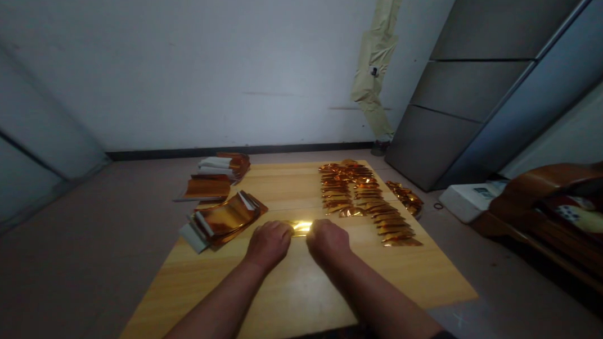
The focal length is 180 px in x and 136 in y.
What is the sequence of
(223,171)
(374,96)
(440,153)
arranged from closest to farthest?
(223,171) < (440,153) < (374,96)

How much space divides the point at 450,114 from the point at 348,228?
1.16 metres

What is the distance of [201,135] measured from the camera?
5.196ft

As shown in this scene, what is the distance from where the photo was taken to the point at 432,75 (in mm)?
1019

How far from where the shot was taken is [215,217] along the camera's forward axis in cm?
48.0

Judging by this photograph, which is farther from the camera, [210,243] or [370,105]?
[370,105]

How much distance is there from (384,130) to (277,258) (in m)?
1.86

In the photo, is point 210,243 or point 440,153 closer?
point 210,243

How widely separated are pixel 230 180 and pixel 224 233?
237 mm

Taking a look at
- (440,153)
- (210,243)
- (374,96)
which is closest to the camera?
(210,243)

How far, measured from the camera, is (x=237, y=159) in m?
0.66

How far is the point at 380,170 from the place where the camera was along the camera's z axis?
1513 mm

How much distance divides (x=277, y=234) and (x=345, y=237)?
0.472 ft

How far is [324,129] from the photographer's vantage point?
5.616 ft

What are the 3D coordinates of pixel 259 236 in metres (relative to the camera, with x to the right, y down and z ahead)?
(-0.087, 0.189, 0.404)

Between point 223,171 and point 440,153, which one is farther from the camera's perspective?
point 440,153

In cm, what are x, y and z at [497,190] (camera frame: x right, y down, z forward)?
(125.4, 18.2, 100.6)

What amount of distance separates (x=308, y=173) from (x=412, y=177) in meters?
1.14

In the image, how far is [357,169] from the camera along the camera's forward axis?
670mm

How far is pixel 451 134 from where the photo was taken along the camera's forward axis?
1.00 meters

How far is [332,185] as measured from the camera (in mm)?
611

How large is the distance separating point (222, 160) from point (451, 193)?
1326 millimetres

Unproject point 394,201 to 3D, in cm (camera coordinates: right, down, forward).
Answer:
(29.2, 13.4, 53.4)
